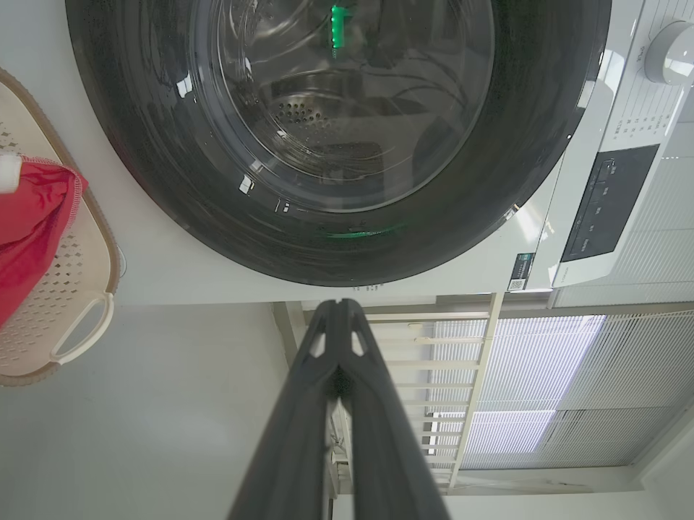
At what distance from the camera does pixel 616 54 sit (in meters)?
0.317

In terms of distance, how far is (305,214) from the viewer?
44.1 cm

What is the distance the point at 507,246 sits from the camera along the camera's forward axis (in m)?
0.470

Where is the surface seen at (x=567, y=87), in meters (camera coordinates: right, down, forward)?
(0.186, -0.146, 0.295)

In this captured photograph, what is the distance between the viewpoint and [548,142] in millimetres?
328

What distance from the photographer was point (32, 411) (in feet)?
1.678

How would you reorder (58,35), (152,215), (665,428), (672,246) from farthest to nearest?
(665,428) → (672,246) → (152,215) → (58,35)

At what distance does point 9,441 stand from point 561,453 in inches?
118.06

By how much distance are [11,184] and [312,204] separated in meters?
0.297

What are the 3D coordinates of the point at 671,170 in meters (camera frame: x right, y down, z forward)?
(1.228, -0.340, 1.313)

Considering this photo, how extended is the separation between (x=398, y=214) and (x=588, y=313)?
1773mm

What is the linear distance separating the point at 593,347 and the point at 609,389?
41.2 centimetres

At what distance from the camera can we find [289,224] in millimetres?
434

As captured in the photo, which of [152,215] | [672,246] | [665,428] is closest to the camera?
[152,215]

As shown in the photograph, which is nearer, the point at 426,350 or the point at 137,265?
the point at 137,265

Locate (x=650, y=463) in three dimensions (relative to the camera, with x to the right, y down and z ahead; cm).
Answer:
(202.1, 135.4, 232.4)

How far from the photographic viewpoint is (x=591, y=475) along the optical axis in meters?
2.463

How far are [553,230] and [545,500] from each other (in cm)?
273.4

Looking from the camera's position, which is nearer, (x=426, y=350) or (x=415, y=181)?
(x=415, y=181)

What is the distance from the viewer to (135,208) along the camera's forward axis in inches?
16.92

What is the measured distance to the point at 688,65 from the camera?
1.010 feet

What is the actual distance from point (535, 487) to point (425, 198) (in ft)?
9.474

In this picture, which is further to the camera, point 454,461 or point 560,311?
point 454,461
